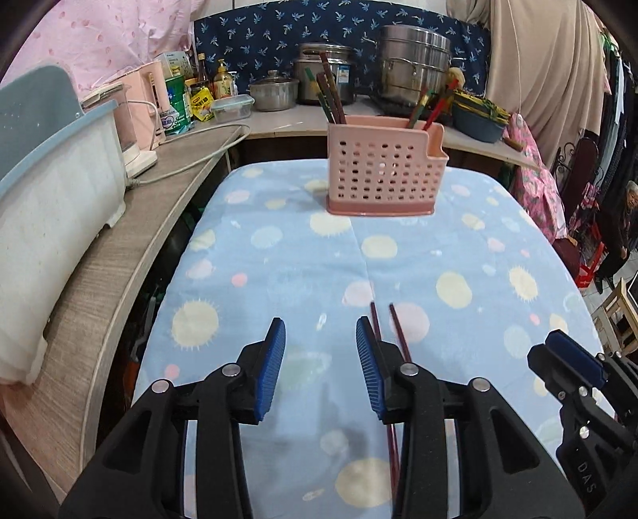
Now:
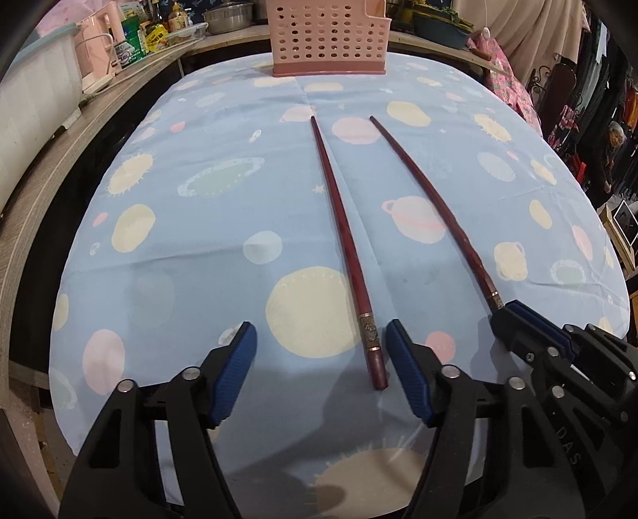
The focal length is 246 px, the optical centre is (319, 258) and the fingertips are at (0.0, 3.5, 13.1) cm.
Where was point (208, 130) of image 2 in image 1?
[272, 296]
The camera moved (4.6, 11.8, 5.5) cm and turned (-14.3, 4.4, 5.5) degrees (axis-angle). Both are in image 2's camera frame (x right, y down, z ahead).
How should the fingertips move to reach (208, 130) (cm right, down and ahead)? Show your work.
Same point in image 1: (272, 296)
Lens distortion: too large to triangulate
Depth ~ 21.7 cm
Right of the camera ~ -11.9 cm
Down from the camera ~ -13.6 cm
Offset = (right, down, depth) - fingertips = (-11.9, -13.6, 21.7) - (0.0, 3.5, 13.1) = (-11.9, -17.1, 8.6) cm
Between the fingers? no
